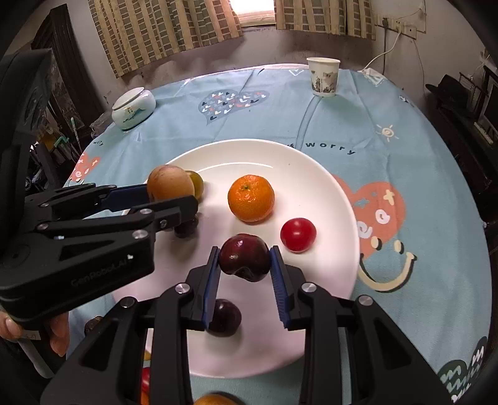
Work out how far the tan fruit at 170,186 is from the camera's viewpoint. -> 14.8cm
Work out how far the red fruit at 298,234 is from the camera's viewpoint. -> 15.5cm
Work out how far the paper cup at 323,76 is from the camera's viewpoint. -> 30.2cm
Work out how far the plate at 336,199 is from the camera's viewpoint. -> 16.8cm
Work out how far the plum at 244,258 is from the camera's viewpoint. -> 10.3cm
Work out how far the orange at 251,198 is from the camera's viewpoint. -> 17.3cm
